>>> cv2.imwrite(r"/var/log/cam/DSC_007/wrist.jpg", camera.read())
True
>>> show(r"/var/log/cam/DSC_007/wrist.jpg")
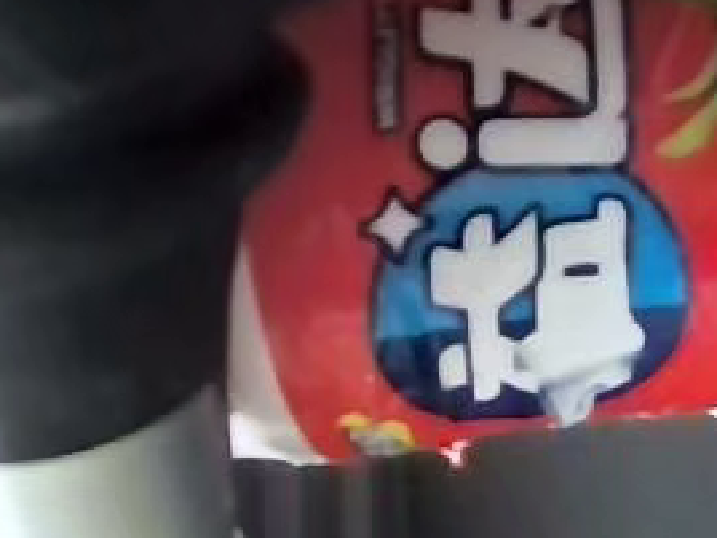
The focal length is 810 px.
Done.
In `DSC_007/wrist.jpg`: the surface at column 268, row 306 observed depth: 8.1 centimeters
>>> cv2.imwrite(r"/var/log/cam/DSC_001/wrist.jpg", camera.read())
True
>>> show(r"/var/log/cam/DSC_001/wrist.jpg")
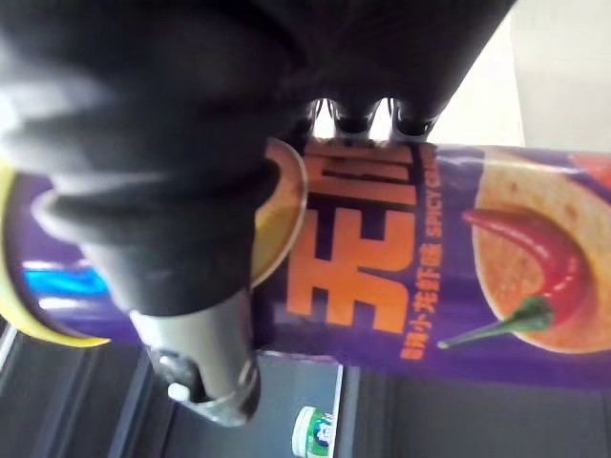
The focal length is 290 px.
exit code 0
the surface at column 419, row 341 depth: 8.2 centimeters
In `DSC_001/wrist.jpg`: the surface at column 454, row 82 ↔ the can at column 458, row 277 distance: 5.2 centimeters
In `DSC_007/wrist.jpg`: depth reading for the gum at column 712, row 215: 7.9 centimeters
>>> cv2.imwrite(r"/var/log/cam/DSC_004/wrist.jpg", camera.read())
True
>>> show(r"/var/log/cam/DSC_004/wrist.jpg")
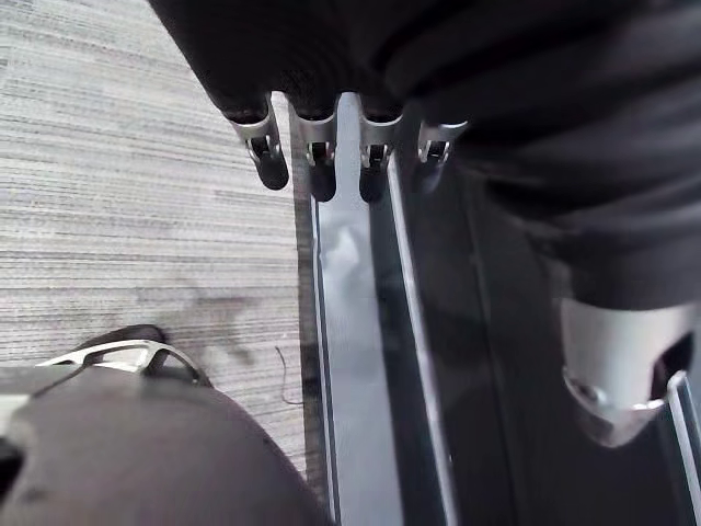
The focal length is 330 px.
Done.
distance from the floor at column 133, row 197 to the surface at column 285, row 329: 31.7 centimeters
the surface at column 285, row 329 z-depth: 57.8 centimeters
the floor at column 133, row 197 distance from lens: 52.1 centimeters
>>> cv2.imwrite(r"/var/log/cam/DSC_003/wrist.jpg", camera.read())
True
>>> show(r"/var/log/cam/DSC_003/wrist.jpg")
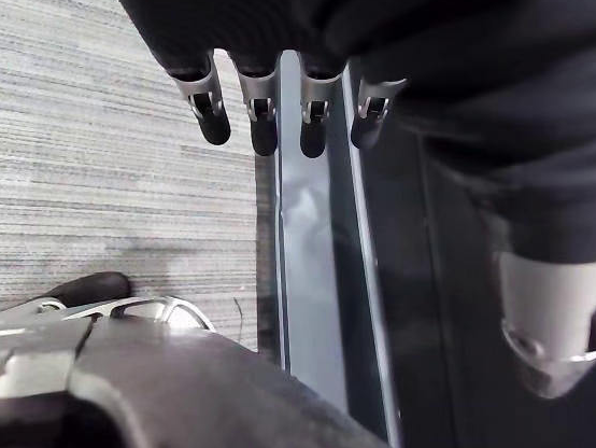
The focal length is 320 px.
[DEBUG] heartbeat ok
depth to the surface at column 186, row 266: 55.5 centimeters
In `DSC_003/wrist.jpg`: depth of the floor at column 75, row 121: 52.8 centimeters
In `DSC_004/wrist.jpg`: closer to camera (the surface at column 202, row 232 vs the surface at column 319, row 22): the surface at column 319, row 22
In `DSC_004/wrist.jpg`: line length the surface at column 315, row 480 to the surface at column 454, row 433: 23.8 centimeters
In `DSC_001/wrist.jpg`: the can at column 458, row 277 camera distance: 7.8 centimeters
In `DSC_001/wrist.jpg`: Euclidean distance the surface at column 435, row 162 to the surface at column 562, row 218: 3.7 centimeters
